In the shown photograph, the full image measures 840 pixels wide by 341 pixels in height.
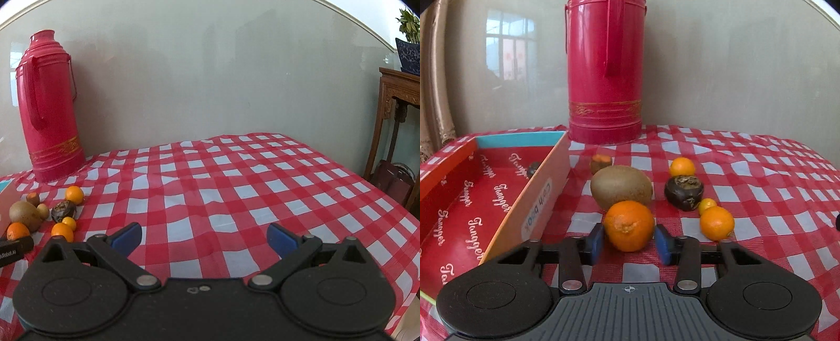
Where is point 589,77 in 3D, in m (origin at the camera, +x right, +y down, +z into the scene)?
(-0.068, -0.171, 0.287)

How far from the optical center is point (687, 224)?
190 millimetres

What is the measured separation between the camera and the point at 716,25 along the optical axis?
0.333 meters

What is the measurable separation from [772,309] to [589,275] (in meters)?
0.131

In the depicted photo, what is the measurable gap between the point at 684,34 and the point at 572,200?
44.1cm

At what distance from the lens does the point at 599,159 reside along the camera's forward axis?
25.1 centimetres

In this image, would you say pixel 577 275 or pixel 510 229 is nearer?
pixel 577 275

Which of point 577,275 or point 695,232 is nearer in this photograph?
point 577,275

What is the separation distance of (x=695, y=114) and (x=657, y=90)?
0.117m

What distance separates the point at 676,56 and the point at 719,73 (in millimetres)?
118

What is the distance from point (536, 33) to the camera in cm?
34.9

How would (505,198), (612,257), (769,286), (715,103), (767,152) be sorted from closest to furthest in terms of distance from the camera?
(769,286)
(612,257)
(505,198)
(767,152)
(715,103)

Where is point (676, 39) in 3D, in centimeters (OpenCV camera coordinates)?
(10.9, -33.4, 36.5)

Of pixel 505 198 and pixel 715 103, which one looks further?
pixel 715 103

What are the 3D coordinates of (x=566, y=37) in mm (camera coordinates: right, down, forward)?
(-122, -274, 287)

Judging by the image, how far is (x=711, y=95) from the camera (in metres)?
0.434

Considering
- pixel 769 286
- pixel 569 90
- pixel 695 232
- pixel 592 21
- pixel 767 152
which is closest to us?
pixel 769 286

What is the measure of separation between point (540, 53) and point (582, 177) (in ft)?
1.239

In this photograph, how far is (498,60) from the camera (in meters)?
0.374

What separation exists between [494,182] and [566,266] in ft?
0.777

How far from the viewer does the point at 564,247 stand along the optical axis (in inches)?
3.44

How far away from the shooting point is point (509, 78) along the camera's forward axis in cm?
40.8

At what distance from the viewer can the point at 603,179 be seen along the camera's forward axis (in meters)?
0.173
